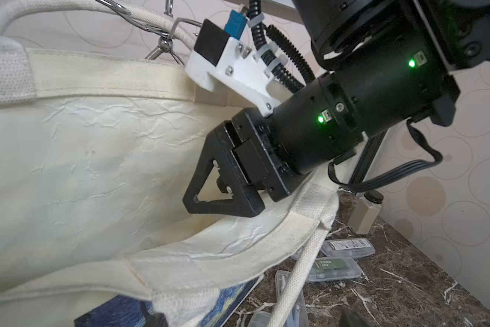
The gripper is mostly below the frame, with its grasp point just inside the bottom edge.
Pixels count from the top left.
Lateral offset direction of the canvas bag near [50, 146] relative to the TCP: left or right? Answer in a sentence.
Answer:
The side of the gripper that the canvas bag near [50, 146] is on is the left.
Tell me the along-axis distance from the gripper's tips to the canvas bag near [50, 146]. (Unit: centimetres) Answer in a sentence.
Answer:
Ignoring sideways offset, the canvas bag near [50, 146] is ahead of the fingertips along the gripper's axis by 12.7 cm.
